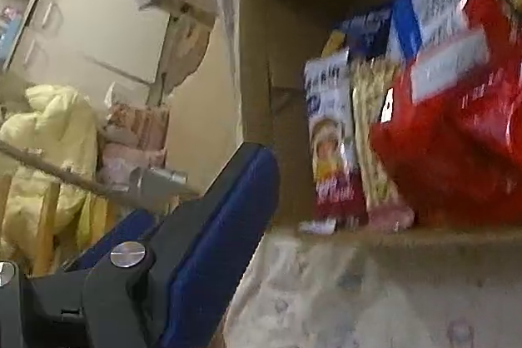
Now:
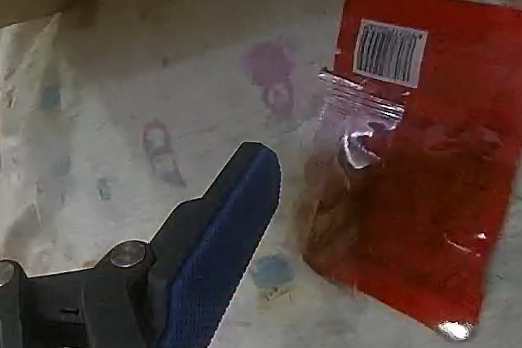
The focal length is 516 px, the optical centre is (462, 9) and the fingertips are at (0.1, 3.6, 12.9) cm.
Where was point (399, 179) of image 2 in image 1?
out of view
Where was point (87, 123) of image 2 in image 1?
[385, 307]
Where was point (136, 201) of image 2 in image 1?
out of view
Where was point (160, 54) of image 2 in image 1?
[475, 279]
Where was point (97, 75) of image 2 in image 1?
[407, 279]
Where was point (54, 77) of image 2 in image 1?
[359, 268]
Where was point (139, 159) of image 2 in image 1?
[439, 341]
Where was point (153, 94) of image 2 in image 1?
[463, 303]
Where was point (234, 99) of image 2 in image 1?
out of view
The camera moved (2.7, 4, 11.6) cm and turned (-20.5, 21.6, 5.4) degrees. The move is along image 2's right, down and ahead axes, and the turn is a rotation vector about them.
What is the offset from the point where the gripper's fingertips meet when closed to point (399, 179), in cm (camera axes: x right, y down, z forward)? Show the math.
Match in image 1: out of view, so can't triangulate
Estimated depth: about 13.6 cm
Right of the camera: about -1.8 cm
Down from the camera: about 4.7 cm
From the fingertips = (right, down, depth) - fingertips = (-1.8, 4.7, 13.6) - (0.1, 3.6, 12.9) = (-1.9, 1.1, 0.7) cm
Between the fingers? maybe
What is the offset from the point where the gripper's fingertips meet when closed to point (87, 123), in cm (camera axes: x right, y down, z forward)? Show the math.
Match in image 1: (385, 307)
Lens distortion: too large to triangulate
Estimated depth: about 19.3 cm
Right of the camera: about -17.9 cm
Down from the camera: about 5.4 cm
From the fingertips = (right, down, depth) - fingertips = (-17.9, 5.4, 19.3) - (0.1, 3.6, 12.9) = (-18.0, 1.8, 6.4) cm
Between the fingers? no
